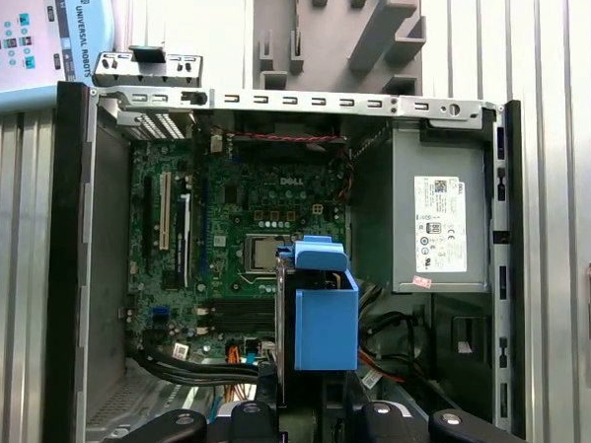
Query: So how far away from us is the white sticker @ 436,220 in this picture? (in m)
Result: Approximately 0.318 m.
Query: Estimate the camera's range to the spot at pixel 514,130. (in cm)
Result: Approximately 31.2 cm.
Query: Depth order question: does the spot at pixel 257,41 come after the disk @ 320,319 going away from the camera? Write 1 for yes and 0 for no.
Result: 1
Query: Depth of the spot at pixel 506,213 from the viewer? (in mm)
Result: Approximately 313 mm.
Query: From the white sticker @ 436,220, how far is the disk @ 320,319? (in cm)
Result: Approximately 22.8 cm.
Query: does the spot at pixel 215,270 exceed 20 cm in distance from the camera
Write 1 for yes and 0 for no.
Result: 1
